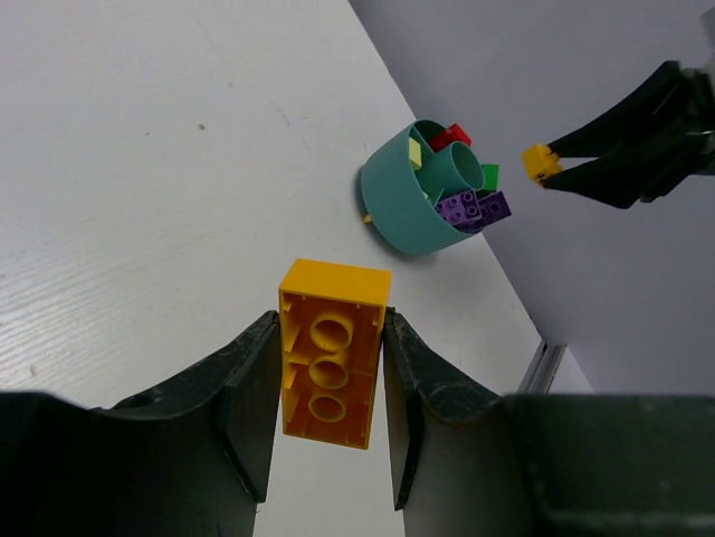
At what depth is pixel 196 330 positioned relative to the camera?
346 millimetres

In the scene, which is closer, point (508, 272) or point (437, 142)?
point (437, 142)

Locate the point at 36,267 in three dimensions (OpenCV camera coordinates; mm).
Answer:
(-207, -3, 287)

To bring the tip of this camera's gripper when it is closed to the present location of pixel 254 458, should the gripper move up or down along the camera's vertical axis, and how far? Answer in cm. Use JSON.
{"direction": "down", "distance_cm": 2.6}

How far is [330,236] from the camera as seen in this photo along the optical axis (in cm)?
48.2

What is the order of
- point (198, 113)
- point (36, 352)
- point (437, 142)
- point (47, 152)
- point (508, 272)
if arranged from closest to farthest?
point (36, 352)
point (47, 152)
point (198, 113)
point (437, 142)
point (508, 272)

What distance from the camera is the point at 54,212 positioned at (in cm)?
30.6

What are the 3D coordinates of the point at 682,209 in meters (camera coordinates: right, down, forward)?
(0.463, -0.088, 0.604)

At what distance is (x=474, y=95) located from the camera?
0.69 m

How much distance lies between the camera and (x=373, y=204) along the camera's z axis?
50.3 centimetres

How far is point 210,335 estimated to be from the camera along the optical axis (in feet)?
1.16

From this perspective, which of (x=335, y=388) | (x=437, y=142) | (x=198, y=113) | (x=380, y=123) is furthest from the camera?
(x=380, y=123)

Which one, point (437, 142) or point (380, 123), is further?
point (380, 123)

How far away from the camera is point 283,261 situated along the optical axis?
428 millimetres

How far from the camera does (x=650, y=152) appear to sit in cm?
34.8

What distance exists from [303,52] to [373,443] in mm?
477

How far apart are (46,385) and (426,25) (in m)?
0.70

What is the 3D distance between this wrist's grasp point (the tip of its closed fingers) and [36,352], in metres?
0.23

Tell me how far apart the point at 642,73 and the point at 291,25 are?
0.46m

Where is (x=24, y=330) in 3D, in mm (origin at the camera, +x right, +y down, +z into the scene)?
(-204, 36, 272)

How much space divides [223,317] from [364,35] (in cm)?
53.0

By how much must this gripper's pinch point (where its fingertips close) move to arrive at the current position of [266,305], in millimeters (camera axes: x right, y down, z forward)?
(-70, 13, 248)

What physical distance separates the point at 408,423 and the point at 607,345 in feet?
2.60

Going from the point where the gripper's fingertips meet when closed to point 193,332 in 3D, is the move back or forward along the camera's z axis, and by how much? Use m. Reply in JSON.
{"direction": "forward", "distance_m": 0.196}

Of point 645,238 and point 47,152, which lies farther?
point 645,238

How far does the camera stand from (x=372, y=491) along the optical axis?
1.339 feet

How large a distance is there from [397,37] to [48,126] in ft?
1.89
